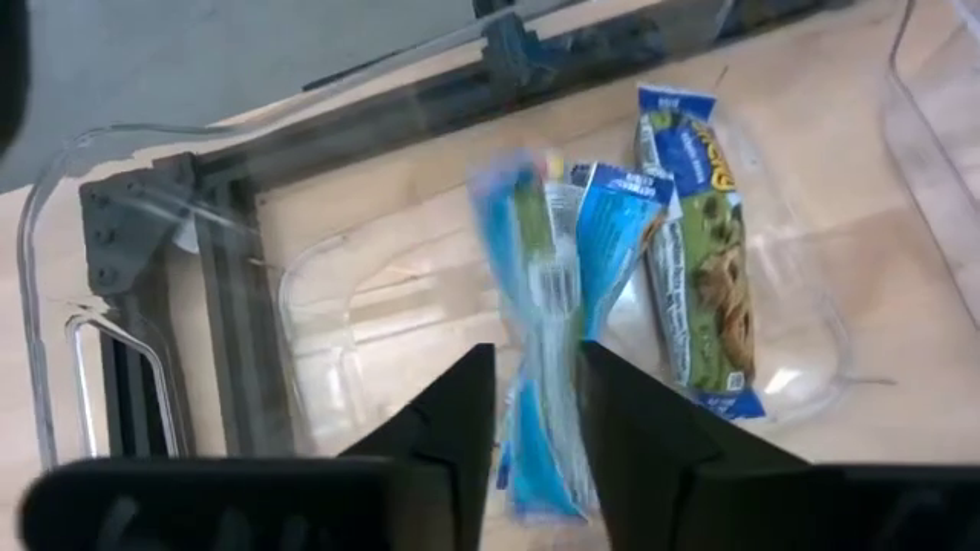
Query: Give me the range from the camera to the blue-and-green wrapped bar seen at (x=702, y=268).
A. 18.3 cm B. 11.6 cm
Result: A
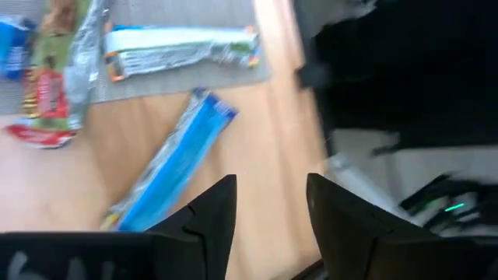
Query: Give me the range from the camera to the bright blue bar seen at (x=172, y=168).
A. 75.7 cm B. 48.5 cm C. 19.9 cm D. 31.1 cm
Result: C
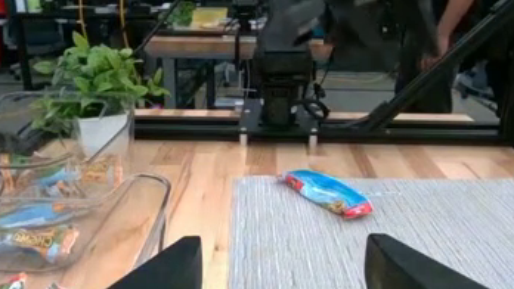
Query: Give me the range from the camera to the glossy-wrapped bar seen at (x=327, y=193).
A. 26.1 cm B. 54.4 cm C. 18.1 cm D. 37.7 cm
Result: B
